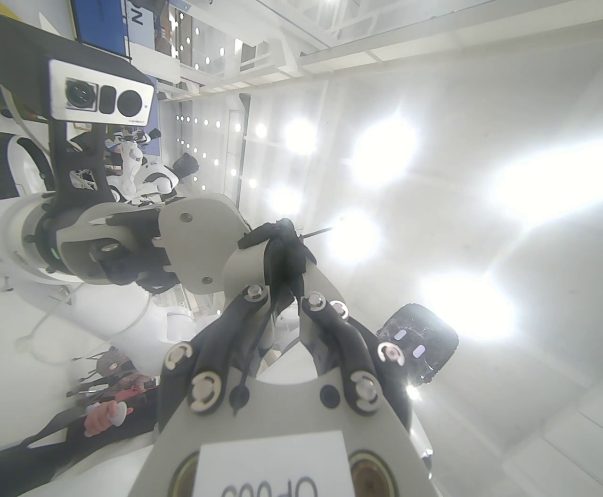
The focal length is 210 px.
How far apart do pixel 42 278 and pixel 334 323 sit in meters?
0.23

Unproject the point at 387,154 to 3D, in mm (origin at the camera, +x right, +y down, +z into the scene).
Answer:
(1726, -1641, 3722)

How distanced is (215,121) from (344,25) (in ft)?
13.50

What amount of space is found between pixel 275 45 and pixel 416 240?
5145mm

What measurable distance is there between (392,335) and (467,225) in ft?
10.93

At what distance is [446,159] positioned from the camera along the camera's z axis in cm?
308.3

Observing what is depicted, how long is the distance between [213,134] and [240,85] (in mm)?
1641

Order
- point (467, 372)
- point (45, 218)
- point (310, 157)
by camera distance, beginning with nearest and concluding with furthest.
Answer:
point (45, 218)
point (467, 372)
point (310, 157)

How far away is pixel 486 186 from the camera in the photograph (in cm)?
277.0

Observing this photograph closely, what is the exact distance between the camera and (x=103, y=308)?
251 mm

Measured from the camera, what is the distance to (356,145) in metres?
4.12

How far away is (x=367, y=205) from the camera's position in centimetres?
405.1

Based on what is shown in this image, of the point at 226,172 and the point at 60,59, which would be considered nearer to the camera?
the point at 60,59

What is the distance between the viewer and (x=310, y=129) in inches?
188.14

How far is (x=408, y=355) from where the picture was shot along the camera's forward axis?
1.685 feet

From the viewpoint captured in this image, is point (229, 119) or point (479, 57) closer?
point (479, 57)

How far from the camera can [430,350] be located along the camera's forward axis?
1.686 feet

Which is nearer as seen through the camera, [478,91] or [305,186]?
[478,91]

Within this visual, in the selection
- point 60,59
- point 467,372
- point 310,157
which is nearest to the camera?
point 60,59

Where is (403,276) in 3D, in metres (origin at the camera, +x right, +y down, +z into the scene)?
(1.996, 0.527, 3.710)

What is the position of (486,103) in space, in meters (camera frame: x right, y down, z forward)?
(2.555, -1.860, 2.734)

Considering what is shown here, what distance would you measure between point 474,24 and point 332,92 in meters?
2.30

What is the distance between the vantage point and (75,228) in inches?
4.86
